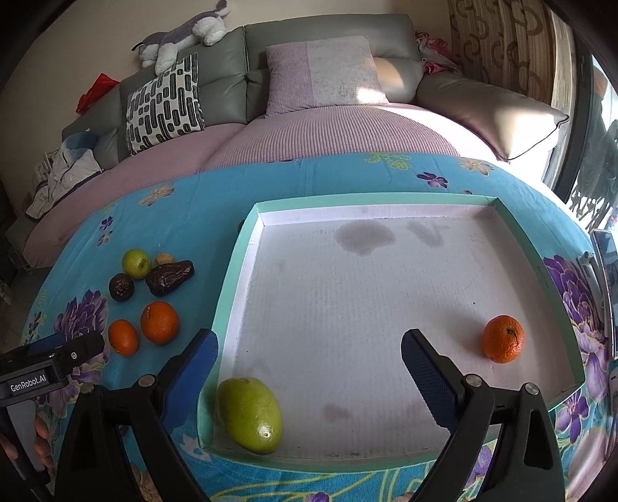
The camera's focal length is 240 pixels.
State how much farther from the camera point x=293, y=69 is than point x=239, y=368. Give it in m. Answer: 0.427 metres
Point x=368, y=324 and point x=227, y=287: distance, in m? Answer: 0.111 metres
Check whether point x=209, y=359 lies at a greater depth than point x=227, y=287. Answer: No
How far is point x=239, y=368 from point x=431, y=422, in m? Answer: 0.142 metres
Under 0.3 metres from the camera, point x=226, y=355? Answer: Yes
